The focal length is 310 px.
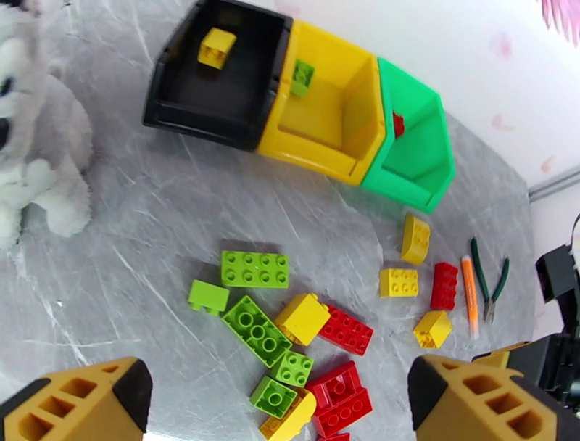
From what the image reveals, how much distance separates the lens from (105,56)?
29.1 centimetres

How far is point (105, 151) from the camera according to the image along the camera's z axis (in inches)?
10.58

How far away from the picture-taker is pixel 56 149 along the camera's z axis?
0.568 feet

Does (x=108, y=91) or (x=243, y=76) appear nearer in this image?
(x=108, y=91)

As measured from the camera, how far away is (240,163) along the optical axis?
320 mm

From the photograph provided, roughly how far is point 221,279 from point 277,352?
86 millimetres

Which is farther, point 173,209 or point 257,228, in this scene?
point 257,228

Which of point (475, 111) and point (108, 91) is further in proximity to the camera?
point (475, 111)

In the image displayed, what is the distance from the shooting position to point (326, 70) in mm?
376

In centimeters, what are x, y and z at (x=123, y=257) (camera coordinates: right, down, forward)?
(-14.6, 2.8, 25.4)

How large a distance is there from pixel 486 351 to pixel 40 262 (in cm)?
64.0

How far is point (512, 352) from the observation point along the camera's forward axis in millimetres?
150

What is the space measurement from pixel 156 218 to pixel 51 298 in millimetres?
136

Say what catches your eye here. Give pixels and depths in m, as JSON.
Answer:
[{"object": "orange stick", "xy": [470, 294], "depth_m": 0.392}, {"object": "yellow brick", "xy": [217, 47], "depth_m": 0.307}, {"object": "green brick", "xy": [303, 75], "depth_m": 0.352}]

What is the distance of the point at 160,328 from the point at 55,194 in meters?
0.150

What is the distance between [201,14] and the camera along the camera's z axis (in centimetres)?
28.4

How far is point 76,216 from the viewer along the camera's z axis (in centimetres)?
22.0

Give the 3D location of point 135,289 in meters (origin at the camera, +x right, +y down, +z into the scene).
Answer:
(-0.133, 0.056, 0.251)
